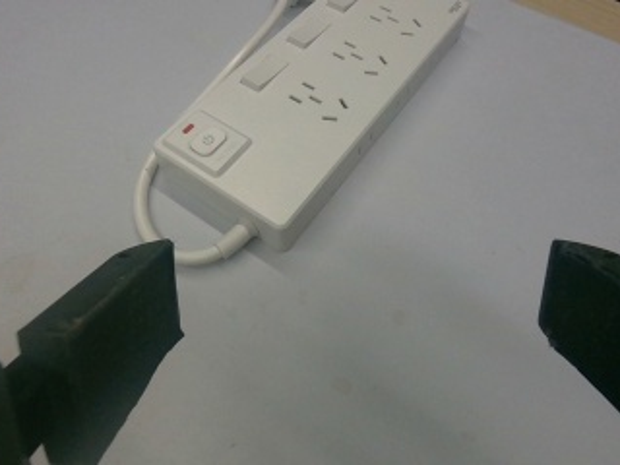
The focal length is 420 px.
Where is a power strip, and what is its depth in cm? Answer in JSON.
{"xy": [260, 150], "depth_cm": 21.5}
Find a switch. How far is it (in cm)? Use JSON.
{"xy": [272, 64], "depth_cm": 24.4}
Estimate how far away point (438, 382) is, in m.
0.19
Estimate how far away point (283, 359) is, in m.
0.19
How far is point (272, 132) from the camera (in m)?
0.22
